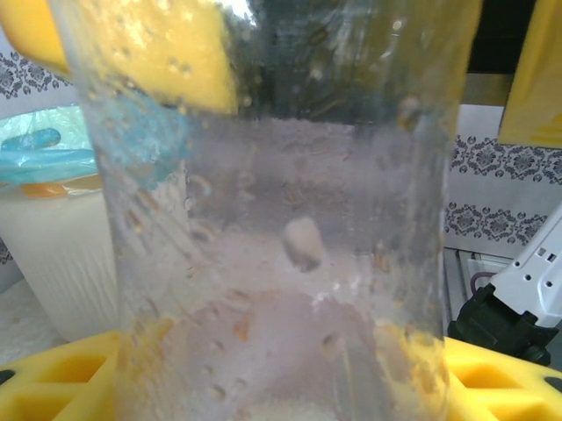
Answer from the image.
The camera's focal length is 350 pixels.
Estimate the depth separation of the bin at 53,254 relative to the spot at pixel 39,156. (in inches)
2.2in
Find which of the spot at pixel 111,313 and the spot at pixel 544,249 lies farther from the camera.
the spot at pixel 111,313
Depth to the spot at pixel 441,385, please. (in inches)
2.5in
What's the camera depth reading for the spot at pixel 52,55 in inches?
2.2in
Depth estimate for the spot at pixel 68,274, please. (in inches)
16.3in
How far do you reckon the spot at pixel 20,276 is from the bin at 53,254 in inches?
13.4in
Let me know the depth of the spot at pixel 20,276. (in inches)
25.3in
